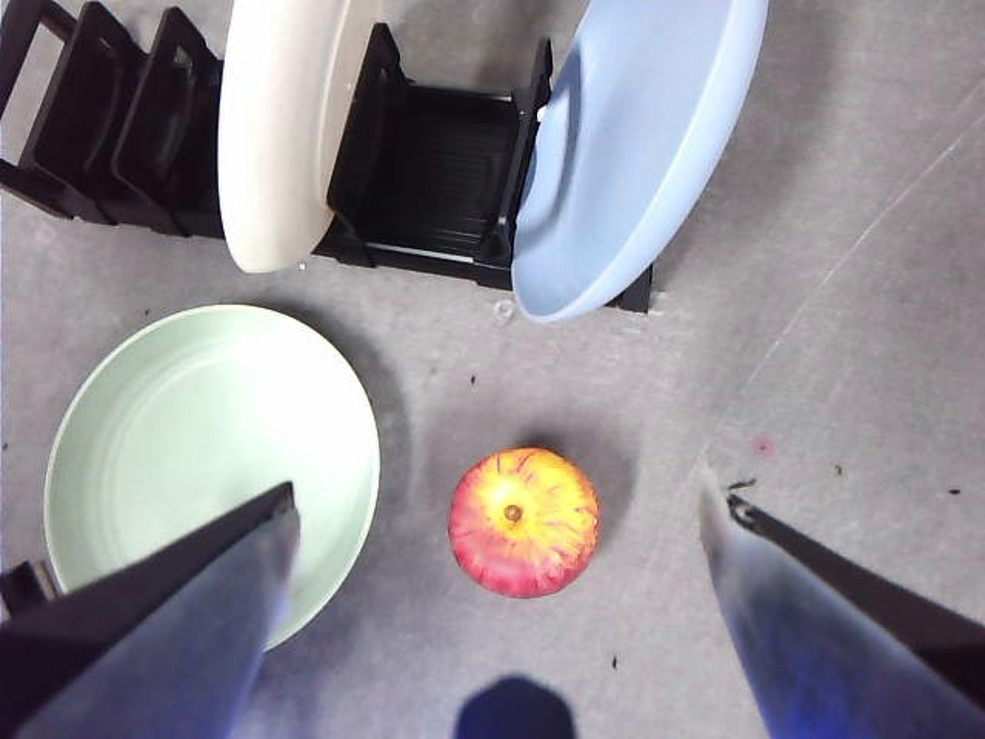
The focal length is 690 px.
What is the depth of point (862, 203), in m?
0.38
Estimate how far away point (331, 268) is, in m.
0.43
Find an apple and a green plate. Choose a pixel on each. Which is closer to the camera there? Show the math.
Apple: at (525, 507), depth ≈ 31.4 cm
Green plate: at (227, 401), depth ≈ 41.5 cm
Depths: 31.4 < 41.5
Answer: apple
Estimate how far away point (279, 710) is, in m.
0.37
